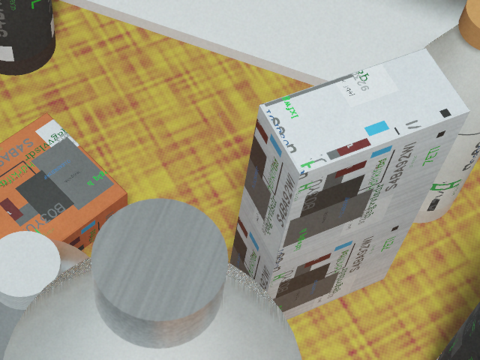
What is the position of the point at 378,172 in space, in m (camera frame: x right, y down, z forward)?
(0.062, -0.003, 0.425)

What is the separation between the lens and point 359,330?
0.54 meters

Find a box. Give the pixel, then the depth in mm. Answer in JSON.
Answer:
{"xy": [54, 186], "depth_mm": 540}

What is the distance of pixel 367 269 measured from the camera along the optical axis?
0.53 meters

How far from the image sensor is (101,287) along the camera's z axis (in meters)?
0.20

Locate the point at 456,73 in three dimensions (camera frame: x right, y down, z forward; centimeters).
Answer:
(10.8, -5.3, 47.6)

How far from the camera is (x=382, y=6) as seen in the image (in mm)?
659

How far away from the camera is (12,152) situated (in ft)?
1.80

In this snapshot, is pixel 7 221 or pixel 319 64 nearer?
pixel 7 221

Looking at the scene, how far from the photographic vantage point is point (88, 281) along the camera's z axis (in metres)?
0.24

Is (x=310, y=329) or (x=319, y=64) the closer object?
(x=310, y=329)

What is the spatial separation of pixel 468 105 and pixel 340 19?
0.19m

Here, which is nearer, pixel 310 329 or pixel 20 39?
pixel 310 329

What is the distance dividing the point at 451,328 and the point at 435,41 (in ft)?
0.55

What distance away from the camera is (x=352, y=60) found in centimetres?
63.2

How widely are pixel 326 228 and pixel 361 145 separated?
6.6cm

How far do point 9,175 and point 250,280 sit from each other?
289mm

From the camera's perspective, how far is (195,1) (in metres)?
0.65
